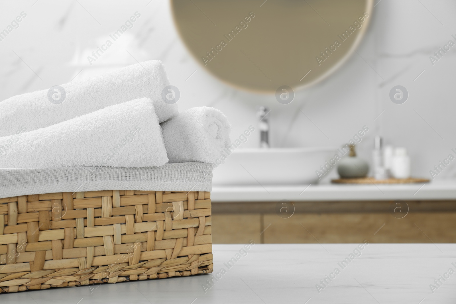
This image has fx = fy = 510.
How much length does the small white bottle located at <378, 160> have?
0.16 metres.
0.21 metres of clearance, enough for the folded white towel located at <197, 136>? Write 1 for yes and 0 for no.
1
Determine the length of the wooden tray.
0.32 metres.
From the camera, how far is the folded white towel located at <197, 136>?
0.90 metres.
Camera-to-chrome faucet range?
1.86 metres.
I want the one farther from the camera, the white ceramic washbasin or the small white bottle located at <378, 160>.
The small white bottle.
